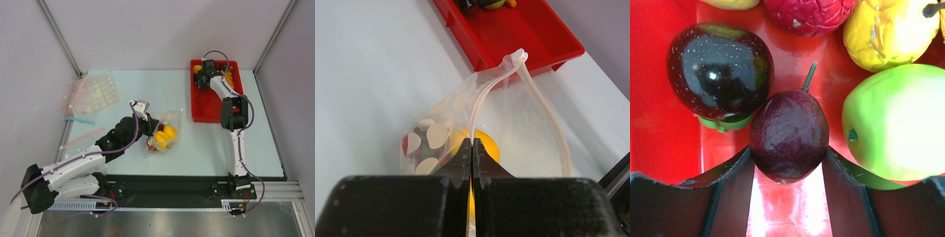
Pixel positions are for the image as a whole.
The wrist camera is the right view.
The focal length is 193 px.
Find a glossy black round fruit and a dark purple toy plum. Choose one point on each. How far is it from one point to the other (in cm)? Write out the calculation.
Glossy black round fruit: pixel (721, 69), depth ~ 10.3 cm
Dark purple toy plum: pixel (790, 136), depth ~ 11.2 cm
Offset in the image plane ~ 5.2 cm
Depth offset = 11.2 - 10.3 = 0.9 cm
Straight-line distance = sqrt(offset in the image plane**2 + depth offset**2) = sqrt(5.2**2 + 0.9**2) = 5.3 cm
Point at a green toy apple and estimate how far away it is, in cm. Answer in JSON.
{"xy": [896, 123], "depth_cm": 10.6}
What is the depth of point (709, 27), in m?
0.107
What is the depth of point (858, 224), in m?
0.071
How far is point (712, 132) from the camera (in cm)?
16.4
